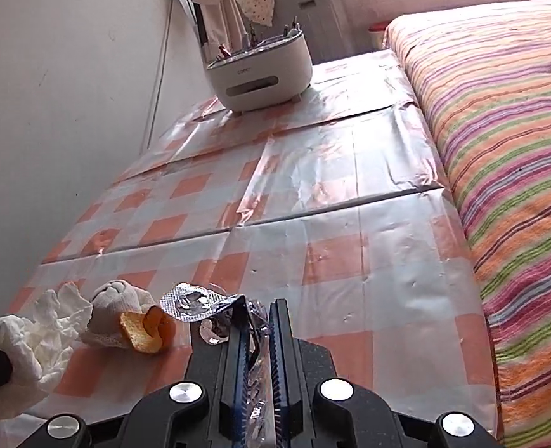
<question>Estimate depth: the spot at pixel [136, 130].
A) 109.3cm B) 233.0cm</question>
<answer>A</answer>
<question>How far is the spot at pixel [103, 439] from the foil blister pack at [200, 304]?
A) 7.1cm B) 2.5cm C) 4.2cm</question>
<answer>A</answer>
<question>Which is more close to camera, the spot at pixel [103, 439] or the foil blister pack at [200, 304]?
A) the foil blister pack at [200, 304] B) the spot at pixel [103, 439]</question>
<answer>B</answer>
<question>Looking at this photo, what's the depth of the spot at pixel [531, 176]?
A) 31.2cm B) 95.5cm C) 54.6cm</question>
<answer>A</answer>
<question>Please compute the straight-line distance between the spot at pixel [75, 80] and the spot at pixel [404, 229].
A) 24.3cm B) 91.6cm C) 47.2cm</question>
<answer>B</answer>
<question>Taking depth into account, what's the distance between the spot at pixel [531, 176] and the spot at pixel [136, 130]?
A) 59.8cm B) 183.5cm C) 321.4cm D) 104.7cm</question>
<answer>D</answer>
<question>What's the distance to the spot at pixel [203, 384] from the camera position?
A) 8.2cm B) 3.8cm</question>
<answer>A</answer>
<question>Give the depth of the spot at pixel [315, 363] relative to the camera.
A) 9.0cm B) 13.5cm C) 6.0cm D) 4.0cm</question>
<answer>A</answer>
